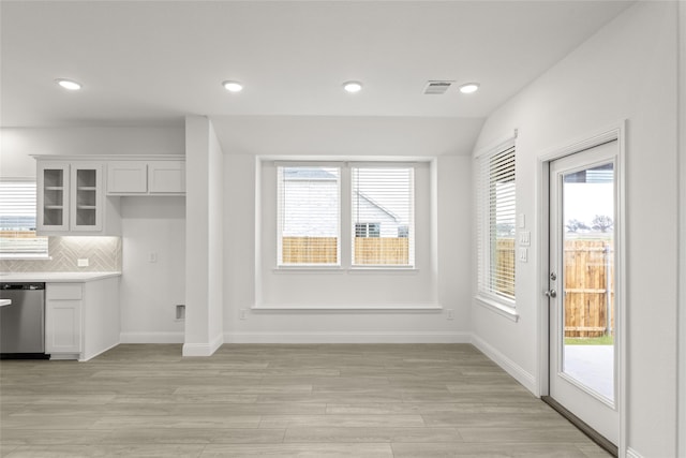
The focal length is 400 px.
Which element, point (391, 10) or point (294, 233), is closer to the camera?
point (391, 10)

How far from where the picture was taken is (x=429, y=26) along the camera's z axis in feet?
8.61

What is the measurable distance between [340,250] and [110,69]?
3214 mm

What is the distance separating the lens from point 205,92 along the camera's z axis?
12.6ft

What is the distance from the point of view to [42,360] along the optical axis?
4.39 meters

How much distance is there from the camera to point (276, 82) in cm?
356

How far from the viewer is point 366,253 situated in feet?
17.8

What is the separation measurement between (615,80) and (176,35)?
112 inches

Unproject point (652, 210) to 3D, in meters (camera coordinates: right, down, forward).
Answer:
(1.68, -0.10, 2.19)

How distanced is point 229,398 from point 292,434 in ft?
2.84

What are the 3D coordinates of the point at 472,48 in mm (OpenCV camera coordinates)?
(933, -1301, 2918)

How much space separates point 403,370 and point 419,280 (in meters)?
1.59

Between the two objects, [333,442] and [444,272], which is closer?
[333,442]

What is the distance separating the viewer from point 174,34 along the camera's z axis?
2738mm

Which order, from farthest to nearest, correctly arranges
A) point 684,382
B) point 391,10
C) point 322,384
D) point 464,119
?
point 464,119 > point 322,384 > point 391,10 > point 684,382

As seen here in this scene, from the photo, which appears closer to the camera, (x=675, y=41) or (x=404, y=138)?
(x=675, y=41)

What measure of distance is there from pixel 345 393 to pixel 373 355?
1.14 metres

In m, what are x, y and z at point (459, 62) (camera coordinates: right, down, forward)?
(0.91, -1.30, 3.16)

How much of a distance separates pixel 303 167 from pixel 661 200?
3.99m

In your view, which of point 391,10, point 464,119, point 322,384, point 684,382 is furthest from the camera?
point 464,119

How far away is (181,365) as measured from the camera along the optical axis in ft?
13.9

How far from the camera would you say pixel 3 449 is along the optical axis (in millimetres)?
2582

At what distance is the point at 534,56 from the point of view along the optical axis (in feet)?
9.95
